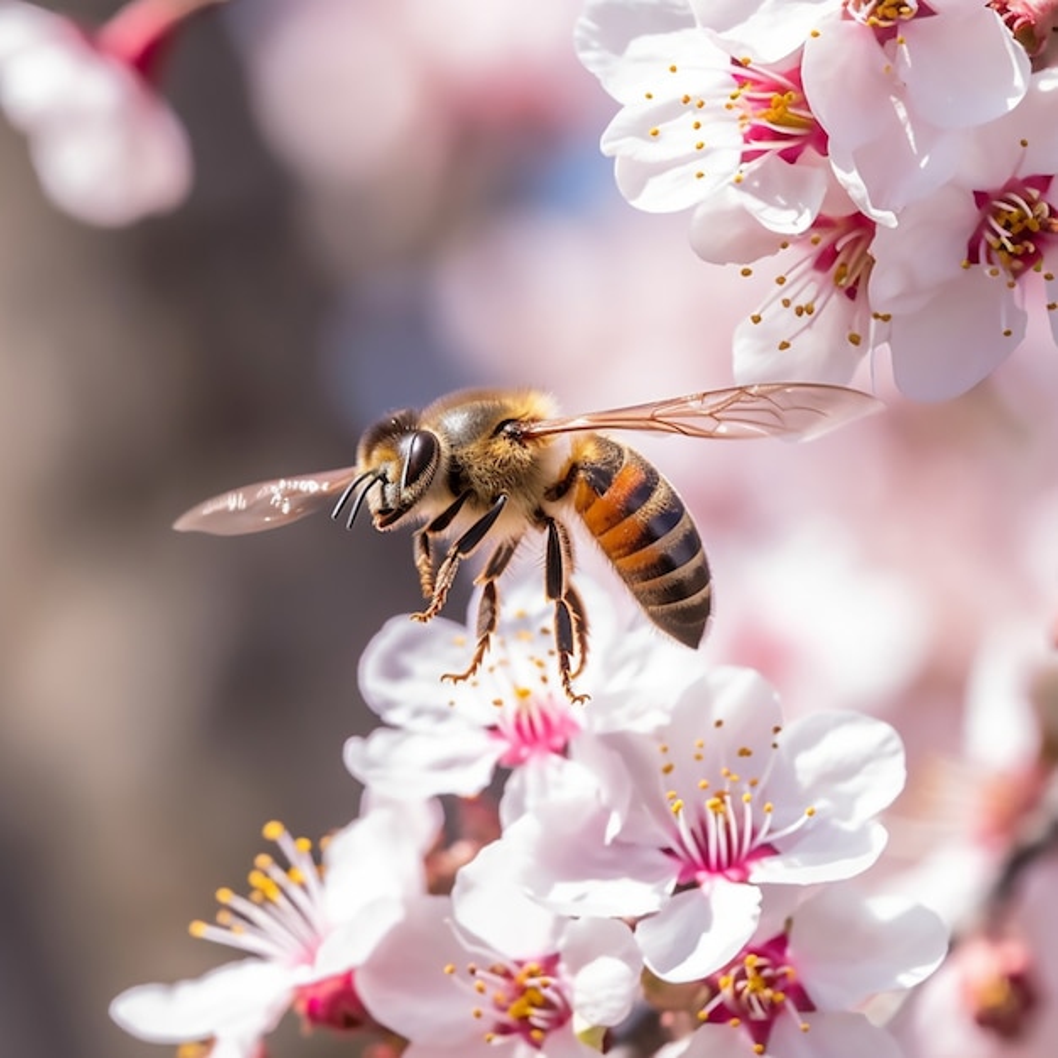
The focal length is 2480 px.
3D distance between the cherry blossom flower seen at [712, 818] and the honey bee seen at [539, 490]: 1.3cm
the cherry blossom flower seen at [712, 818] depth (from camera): 6.2cm
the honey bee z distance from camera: 7.0cm
